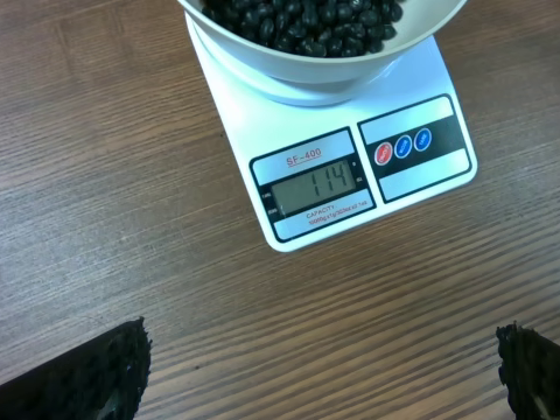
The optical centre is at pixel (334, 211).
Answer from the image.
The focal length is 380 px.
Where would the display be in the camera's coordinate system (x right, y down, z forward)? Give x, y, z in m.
(-0.008, -0.017, 0.241)

